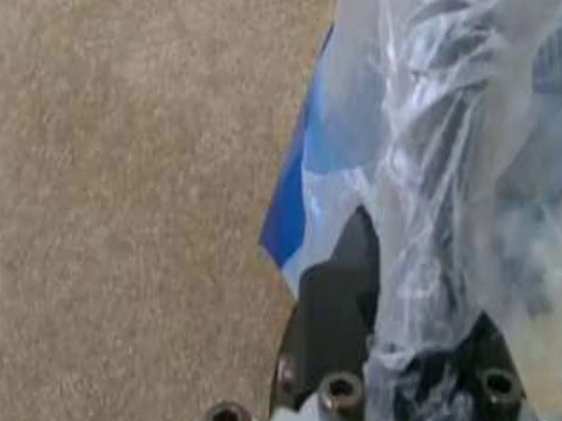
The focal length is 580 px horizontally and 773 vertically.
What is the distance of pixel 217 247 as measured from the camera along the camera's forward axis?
40.2cm

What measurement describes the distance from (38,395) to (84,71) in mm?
190

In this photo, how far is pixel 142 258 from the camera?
39.4cm

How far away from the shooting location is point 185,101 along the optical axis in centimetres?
44.8

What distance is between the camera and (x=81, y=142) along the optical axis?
0.43m

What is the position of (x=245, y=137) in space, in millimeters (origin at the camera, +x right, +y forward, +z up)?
(-26, 439, 40)

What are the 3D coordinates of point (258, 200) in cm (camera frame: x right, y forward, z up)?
(-1.5, 41.9, 0.5)

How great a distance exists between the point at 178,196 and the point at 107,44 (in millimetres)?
118

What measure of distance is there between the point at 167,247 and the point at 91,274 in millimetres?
50

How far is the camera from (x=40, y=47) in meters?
0.46

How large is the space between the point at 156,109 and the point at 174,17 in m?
0.07

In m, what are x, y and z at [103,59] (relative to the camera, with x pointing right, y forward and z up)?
(-0.134, 0.458, 0.086)

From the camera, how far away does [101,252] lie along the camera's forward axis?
1.292ft

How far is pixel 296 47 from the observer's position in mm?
479

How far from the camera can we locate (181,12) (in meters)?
0.48

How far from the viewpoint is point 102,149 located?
0.43 m

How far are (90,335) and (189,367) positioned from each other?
0.06 metres

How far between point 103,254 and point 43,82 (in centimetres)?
12.1
